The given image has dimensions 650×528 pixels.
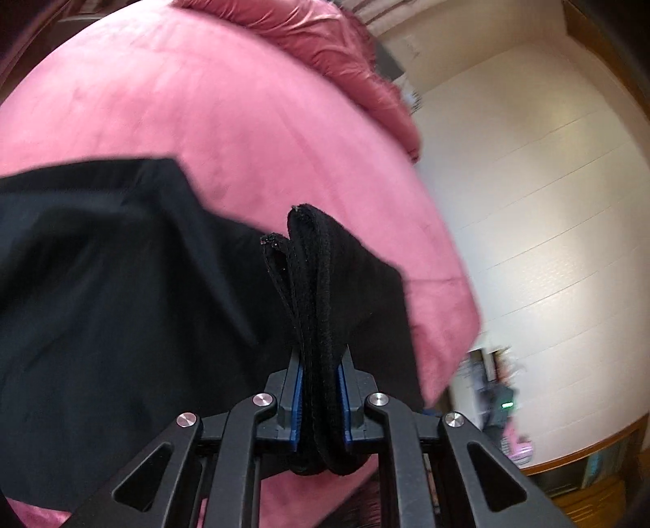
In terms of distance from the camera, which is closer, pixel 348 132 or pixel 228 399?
pixel 228 399

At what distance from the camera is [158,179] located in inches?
6.82

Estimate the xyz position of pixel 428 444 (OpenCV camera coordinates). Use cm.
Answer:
(3.5, 5.1, 6.2)

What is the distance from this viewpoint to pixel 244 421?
65 mm

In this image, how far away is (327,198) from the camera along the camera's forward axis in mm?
387

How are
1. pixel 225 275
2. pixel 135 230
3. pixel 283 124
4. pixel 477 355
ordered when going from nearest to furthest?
pixel 135 230, pixel 225 275, pixel 283 124, pixel 477 355

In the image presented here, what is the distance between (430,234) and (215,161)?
2.720 feet

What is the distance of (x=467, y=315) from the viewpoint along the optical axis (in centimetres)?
90.1

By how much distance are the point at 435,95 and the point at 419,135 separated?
4.576ft

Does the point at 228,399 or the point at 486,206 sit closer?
the point at 228,399

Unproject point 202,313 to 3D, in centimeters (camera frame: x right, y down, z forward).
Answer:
(-8.8, 2.3, 17.5)

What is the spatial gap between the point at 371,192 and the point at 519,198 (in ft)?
6.366

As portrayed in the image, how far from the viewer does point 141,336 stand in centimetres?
13.5

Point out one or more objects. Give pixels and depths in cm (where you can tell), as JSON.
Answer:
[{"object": "pale panelled wall", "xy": [548, 203]}, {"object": "black pants", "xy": [122, 293], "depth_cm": 13.3}, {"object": "pink bedspread", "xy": [183, 105], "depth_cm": 23.3}]

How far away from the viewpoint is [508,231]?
5.346 ft

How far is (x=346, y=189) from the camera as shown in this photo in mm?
456

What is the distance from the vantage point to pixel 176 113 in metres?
0.221

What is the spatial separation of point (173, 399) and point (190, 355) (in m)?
0.035
